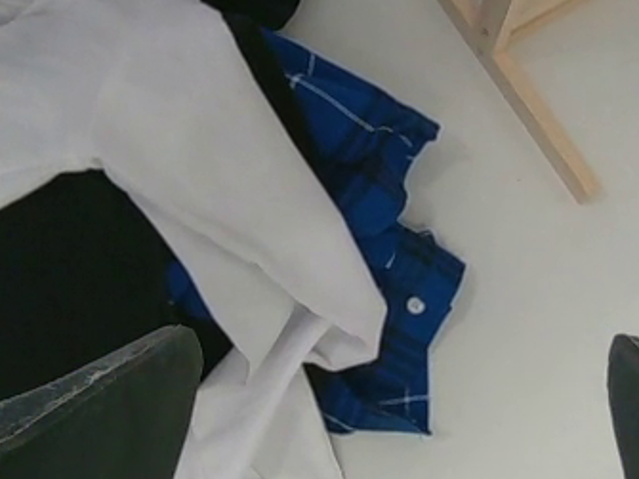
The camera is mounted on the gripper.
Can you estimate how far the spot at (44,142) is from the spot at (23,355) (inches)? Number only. 4.2
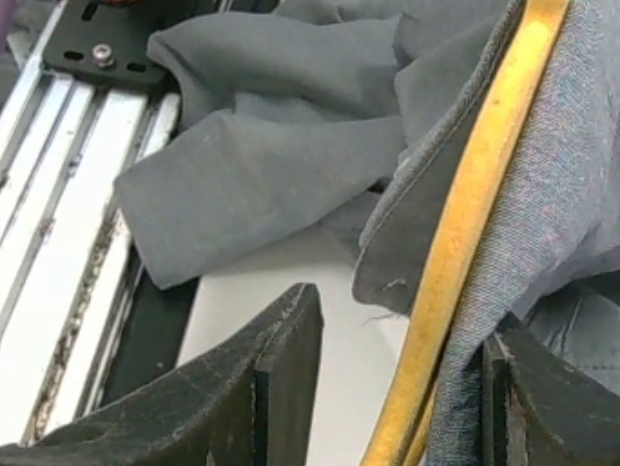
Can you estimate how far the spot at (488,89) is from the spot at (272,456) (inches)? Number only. 2.8
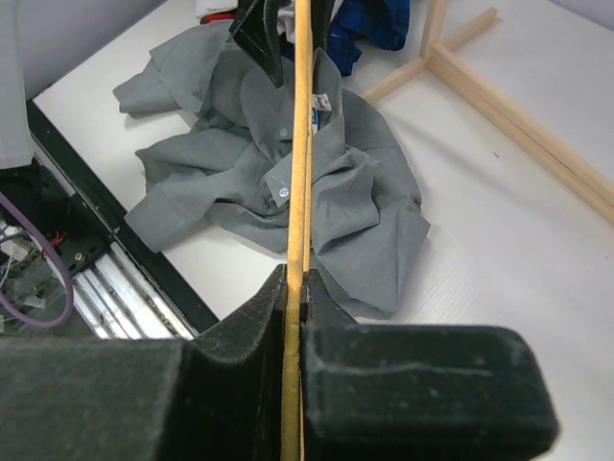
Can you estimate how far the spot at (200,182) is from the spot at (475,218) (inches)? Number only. 13.8
